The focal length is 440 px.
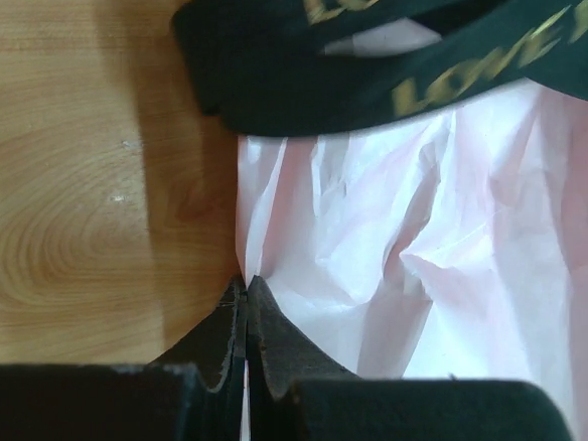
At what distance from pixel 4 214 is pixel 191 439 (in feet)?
0.39

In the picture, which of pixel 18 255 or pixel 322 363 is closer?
pixel 322 363

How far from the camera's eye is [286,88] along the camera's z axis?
0.11 meters

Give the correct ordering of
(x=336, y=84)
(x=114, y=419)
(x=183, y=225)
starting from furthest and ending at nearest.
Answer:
(x=183, y=225) > (x=336, y=84) > (x=114, y=419)

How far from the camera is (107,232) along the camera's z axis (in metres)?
0.14

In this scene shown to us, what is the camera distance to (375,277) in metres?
0.16

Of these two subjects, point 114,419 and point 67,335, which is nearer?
point 114,419

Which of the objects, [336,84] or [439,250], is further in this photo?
[439,250]

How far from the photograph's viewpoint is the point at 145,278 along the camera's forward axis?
0.494 ft

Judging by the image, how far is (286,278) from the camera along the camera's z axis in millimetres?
137

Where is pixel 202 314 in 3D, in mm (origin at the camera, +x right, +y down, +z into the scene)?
(-36, 37, 167)

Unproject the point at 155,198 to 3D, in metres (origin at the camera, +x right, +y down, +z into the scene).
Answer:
(-0.049, -0.008, 0.149)

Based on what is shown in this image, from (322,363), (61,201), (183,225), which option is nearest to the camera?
(322,363)

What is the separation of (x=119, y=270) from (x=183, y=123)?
2.21 inches

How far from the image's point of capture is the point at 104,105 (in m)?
0.13

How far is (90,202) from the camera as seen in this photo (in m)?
0.14

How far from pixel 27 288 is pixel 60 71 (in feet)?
0.22

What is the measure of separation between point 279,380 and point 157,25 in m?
0.12

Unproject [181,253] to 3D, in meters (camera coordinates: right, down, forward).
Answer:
(-0.042, 0.012, 0.158)

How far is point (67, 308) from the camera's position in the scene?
136 millimetres

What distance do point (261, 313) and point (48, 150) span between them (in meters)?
0.08

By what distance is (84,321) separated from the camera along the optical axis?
139mm
